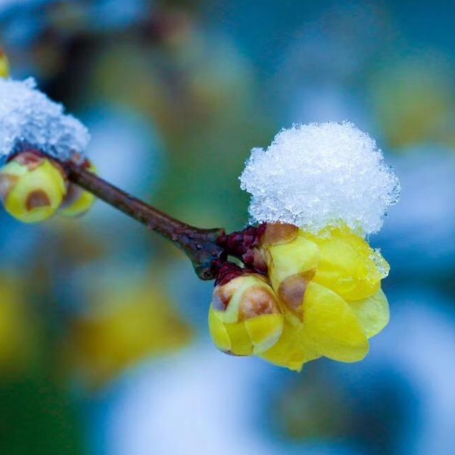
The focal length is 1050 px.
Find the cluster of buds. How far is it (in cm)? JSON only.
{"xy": [299, 296], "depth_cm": 11.3}
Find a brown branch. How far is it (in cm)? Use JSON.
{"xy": [82, 177], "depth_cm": 12.9}
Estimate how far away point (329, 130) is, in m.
0.12
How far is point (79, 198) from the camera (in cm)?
13.5
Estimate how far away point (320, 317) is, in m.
0.11
